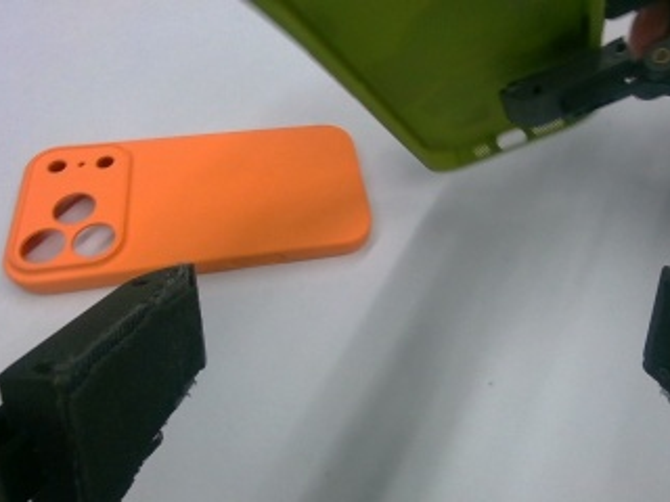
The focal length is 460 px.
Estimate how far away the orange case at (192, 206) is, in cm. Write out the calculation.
Actual size ~ 15.2 cm
Opposite edges: (11, 224), (365, 189)
Size in pixels = sqrt((365 - 11)**2 + (224 - 189)**2) = 356 px
Depth = focal length * actual size / size in pixels = 460 * 15.2 / 356 = 19.6 cm
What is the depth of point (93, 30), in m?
0.276
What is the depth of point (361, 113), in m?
0.262
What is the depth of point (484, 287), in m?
0.212
